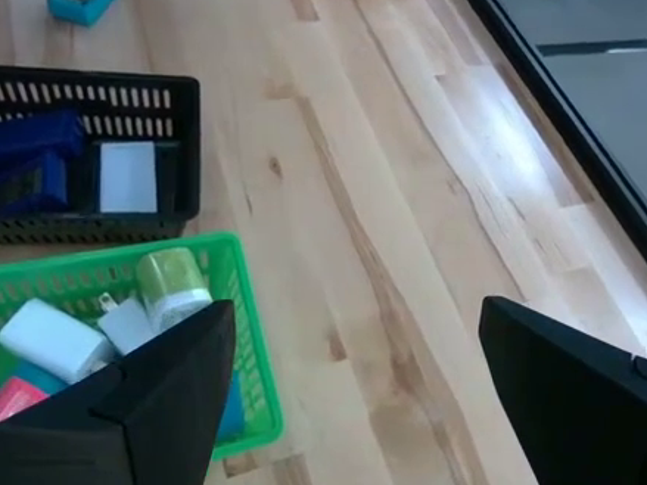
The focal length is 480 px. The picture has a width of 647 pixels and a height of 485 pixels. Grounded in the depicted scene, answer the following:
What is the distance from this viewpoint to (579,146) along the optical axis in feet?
1.43

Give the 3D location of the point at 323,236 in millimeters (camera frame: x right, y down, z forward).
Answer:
(0, -4, 346)

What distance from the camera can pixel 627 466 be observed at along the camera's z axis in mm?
64

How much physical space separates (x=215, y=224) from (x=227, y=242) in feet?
0.24

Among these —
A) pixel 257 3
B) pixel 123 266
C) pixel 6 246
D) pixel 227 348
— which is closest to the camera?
pixel 227 348

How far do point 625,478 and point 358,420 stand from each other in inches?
9.27

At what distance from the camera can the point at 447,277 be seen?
34.8 cm

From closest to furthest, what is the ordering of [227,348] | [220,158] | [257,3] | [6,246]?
1. [227,348]
2. [6,246]
3. [220,158]
4. [257,3]

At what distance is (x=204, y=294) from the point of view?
0.24 meters

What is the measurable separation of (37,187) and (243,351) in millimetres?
159

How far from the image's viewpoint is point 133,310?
0.25 meters

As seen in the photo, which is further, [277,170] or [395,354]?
[277,170]

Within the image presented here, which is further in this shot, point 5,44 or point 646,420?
point 5,44

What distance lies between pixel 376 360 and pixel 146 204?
17.9cm

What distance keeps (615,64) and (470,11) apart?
202.5cm

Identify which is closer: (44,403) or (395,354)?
(44,403)

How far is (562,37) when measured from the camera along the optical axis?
213.5cm

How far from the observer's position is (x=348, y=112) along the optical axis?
412 millimetres

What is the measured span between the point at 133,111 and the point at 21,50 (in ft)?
0.42

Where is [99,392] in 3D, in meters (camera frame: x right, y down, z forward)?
(-0.030, 0.020, 0.064)

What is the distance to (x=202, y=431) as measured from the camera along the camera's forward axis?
8.4 cm

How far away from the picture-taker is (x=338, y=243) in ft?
1.13

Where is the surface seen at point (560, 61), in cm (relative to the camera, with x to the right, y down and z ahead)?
(102.0, -77.9, 204.5)
